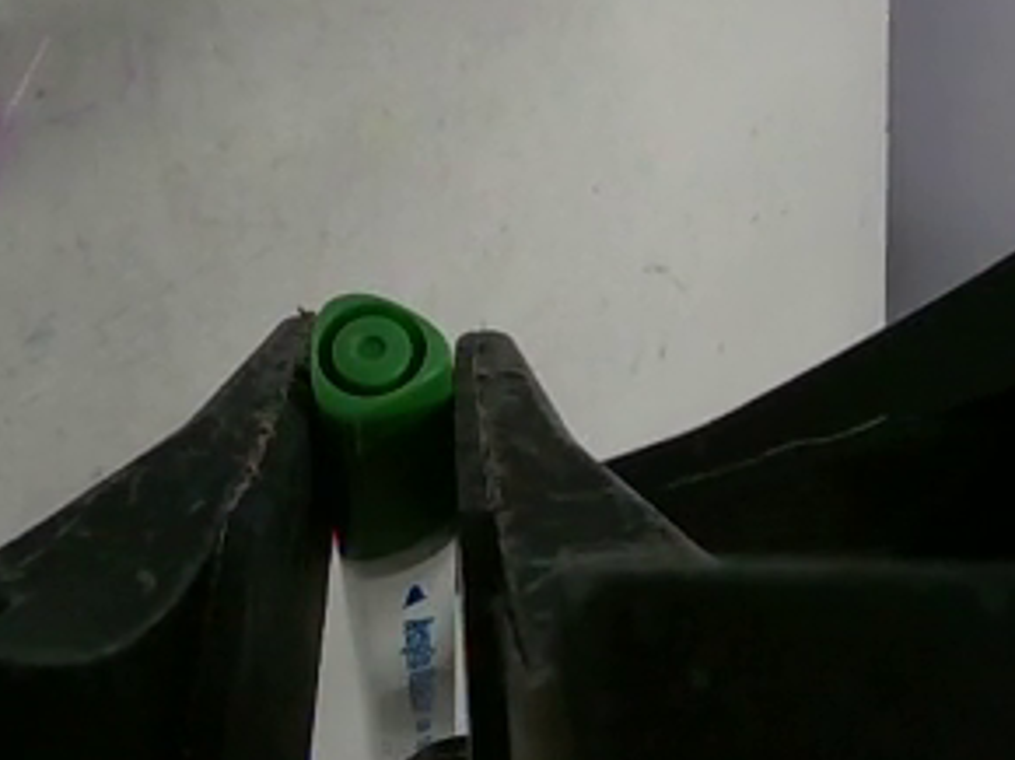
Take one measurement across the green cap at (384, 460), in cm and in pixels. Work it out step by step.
True span ≈ 2.7 cm
Opposite edges: (379, 298), (387, 553)
Span in pixels = √((387 - 379)² + (553 - 298)²) = 255 px
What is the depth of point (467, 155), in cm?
41.0
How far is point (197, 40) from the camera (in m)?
0.317
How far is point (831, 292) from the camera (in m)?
0.664
